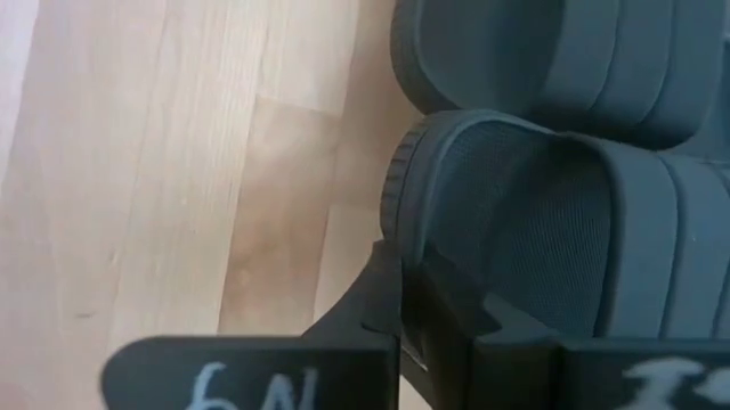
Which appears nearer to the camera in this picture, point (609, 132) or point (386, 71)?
point (609, 132)

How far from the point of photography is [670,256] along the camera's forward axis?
3.88 inches

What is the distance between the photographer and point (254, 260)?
185 mm

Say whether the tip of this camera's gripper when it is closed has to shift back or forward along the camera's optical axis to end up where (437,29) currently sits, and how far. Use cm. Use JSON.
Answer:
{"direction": "forward", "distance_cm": 3.0}

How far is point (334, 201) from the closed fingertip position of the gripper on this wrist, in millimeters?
96

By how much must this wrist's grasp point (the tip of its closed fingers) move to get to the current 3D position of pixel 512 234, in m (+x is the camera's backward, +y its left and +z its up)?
(-0.002, -0.034, 0.009)

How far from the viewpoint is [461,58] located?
14.4 cm

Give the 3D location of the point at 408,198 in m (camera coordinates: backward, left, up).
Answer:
(-0.099, -0.012, 0.001)

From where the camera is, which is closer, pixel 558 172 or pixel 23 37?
pixel 558 172

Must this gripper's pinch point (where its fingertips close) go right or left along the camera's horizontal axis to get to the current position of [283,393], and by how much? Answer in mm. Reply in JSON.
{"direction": "left", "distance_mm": 18}

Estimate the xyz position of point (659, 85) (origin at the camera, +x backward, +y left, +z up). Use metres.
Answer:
(-0.138, -0.112, 0.044)

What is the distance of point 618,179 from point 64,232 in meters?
0.208

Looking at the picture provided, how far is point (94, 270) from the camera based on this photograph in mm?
161

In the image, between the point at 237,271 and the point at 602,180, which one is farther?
the point at 237,271

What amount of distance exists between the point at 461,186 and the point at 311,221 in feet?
0.341

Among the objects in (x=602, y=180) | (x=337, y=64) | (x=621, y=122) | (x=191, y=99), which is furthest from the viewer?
(x=337, y=64)

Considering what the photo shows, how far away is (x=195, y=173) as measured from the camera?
0.574 ft

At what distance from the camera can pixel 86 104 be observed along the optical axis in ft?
0.522

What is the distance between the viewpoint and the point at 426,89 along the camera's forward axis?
0.142m

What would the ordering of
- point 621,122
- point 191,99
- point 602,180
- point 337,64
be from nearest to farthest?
point 602,180 < point 621,122 < point 191,99 < point 337,64

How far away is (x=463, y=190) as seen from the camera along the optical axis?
11.0 centimetres

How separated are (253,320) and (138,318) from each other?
0.051 m

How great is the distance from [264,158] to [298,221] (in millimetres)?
36

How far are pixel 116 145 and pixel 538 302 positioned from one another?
0.593 ft

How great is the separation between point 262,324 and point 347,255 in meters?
0.056

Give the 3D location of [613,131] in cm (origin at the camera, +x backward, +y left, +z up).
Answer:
(-14.4, -9.8, 2.8)

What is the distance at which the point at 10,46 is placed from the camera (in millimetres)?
150
